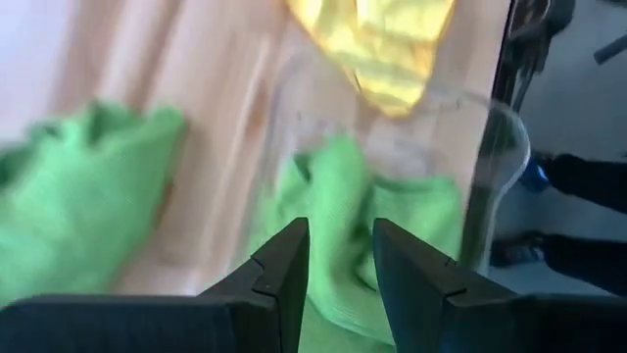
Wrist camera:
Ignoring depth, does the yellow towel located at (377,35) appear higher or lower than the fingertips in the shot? In the shot, the yellow towel located at (377,35) appears higher than the fingertips.
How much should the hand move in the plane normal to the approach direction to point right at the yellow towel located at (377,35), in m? You'd move 0.049 meters to the right and 0.082 meters up.
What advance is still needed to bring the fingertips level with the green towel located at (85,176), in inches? 5.0 inches ahead.
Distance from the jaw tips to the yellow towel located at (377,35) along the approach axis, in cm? The yellow towel located at (377,35): 23.9 centimeters.
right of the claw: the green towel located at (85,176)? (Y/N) N.
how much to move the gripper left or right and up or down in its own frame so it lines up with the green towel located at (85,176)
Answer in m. To line the gripper up with the green towel located at (85,176) in its own frame, it should move 0.185 meters to the left and 0.024 meters down.
